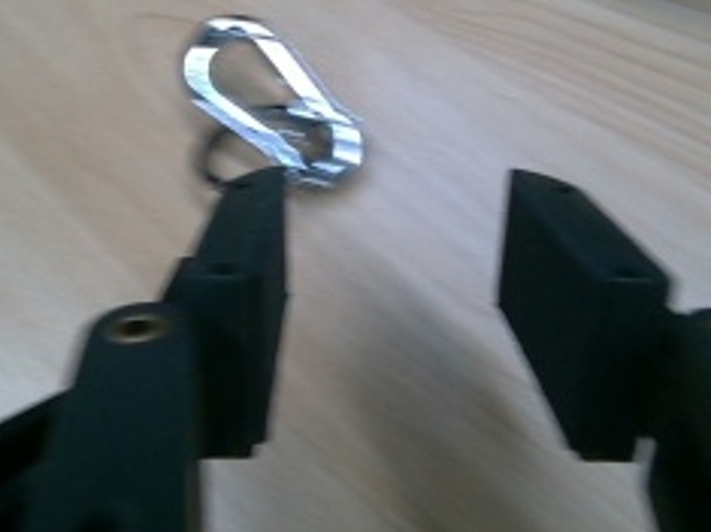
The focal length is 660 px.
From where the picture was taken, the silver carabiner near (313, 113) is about 14.5 centimeters away.
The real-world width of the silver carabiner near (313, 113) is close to 2.3 centimeters.
